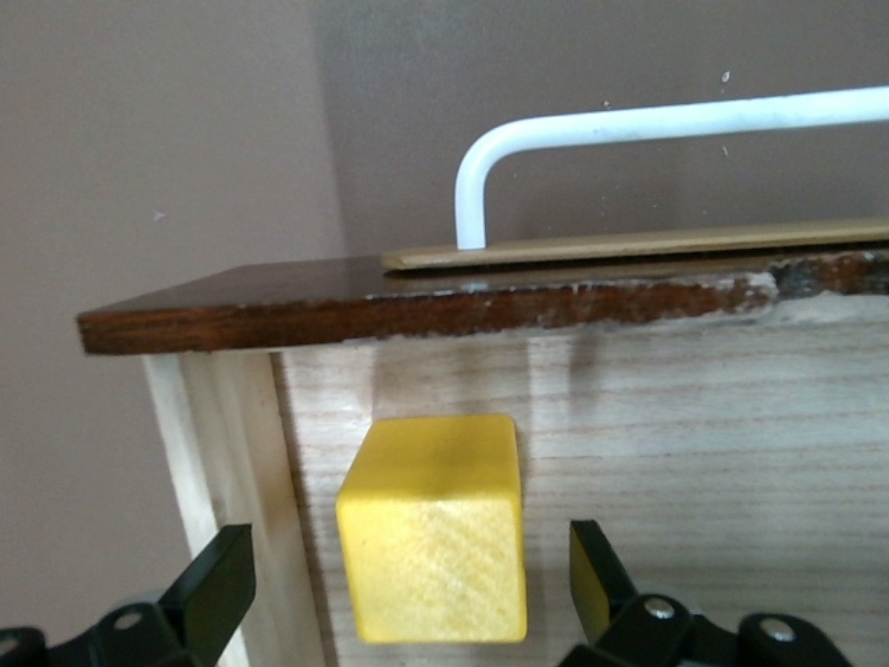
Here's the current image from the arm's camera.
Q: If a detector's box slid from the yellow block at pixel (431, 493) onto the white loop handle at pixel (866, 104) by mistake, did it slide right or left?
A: right
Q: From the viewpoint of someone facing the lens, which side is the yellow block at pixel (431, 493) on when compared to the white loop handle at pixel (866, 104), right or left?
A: right
